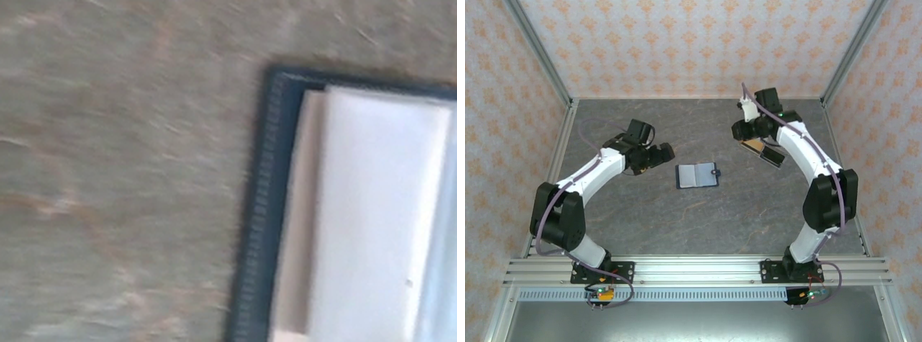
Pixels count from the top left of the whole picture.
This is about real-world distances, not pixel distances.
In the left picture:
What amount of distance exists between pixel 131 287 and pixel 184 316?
0.84 inches

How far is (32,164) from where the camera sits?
0.598ft

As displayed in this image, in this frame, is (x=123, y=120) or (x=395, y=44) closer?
(x=123, y=120)

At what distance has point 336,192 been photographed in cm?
21.5

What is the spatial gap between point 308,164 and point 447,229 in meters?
0.066

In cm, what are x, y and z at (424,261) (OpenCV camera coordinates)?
(7.1, 3.2, 23.7)

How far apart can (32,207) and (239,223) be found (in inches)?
2.62

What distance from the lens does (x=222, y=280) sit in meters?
0.215

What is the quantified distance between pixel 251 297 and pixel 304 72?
0.076 meters

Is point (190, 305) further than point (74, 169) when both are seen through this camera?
Yes

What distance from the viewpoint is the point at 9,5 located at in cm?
17.1

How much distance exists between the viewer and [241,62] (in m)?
0.202

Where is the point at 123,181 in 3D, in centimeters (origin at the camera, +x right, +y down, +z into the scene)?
(-3.1, 0.3, 19.4)

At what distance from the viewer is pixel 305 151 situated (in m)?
0.208

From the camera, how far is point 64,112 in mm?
183

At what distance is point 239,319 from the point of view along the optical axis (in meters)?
0.217
